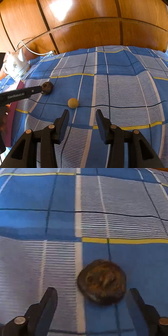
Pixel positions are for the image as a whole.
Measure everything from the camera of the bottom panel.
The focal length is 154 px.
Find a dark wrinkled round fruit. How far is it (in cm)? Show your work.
Pixel: (102, 282)
Edge pixels: (86, 266), (120, 300)
Span in the image = sqrt((120 - 86)**2 + (300 - 266)**2) = 48 px
Physical span ~ 4.7 cm
Distance = focal length * physical span / span in the image = 154 * 4.7 / 48 = 15.1 cm
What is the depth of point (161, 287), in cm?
16.6
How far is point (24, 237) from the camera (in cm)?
17.8
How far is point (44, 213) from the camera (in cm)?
20.4
